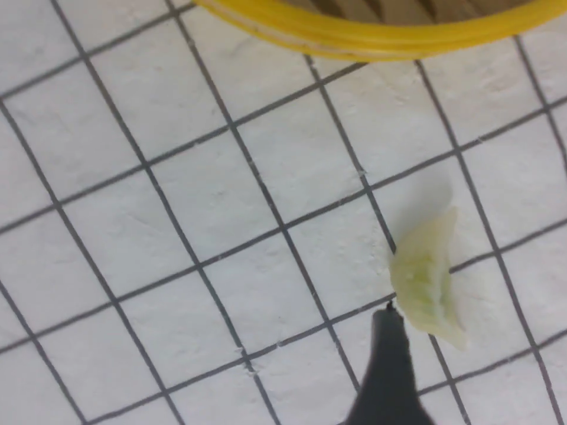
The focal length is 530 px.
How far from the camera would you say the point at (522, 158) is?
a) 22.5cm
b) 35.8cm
a) 22.5cm
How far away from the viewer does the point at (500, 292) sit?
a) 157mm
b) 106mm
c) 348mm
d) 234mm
d) 234mm
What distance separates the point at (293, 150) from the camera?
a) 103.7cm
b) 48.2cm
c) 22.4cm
c) 22.4cm
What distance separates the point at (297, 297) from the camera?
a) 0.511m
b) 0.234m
b) 0.234m
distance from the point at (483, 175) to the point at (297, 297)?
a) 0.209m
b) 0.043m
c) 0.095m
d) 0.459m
c) 0.095m
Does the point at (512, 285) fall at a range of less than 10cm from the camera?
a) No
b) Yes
a) No
